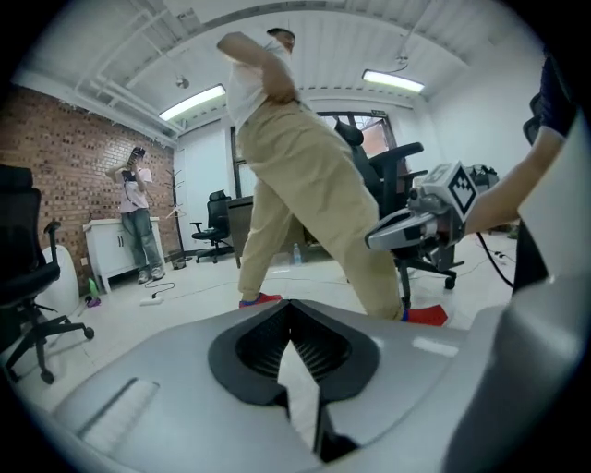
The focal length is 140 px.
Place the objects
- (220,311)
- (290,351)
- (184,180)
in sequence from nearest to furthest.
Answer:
(290,351) < (220,311) < (184,180)

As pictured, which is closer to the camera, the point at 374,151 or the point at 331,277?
the point at 331,277

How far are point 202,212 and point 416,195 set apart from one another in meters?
2.976

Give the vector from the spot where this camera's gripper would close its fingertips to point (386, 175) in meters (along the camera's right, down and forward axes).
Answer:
(0.379, -0.299, 0.369)

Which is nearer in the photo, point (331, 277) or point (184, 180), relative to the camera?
point (331, 277)

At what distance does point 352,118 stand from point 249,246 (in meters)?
3.457

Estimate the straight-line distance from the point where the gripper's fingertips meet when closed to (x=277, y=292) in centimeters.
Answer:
84.3

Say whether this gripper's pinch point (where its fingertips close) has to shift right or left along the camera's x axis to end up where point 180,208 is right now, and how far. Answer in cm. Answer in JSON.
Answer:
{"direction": "left", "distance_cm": 224.5}

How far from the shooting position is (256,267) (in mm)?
590

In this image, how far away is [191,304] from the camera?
76.2cm

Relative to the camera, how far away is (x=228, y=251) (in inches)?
93.76

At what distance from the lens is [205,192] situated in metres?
2.379

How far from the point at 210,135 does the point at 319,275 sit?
3232 millimetres

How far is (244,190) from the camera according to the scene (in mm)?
2674

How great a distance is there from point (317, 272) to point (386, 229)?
0.989 metres

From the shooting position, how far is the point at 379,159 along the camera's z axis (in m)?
0.468

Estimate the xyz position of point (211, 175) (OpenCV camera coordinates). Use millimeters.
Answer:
(-1518, -1152, 2342)

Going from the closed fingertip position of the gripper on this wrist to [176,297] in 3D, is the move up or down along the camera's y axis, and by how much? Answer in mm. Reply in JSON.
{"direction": "down", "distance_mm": 431}

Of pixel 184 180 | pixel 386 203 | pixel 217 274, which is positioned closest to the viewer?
pixel 386 203

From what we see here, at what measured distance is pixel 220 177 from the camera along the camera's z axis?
234.9 cm

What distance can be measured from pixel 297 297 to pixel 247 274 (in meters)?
0.362

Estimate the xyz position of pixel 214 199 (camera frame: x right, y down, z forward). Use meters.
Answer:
(-1.371, -0.647, 2.277)

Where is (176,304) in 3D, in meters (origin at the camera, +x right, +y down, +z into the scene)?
(-0.795, 0.482, 0.749)

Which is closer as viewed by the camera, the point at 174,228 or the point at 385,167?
the point at 385,167

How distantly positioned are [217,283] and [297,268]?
2.430 ft

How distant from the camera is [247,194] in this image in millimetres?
2680

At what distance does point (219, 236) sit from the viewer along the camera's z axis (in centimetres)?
198.4
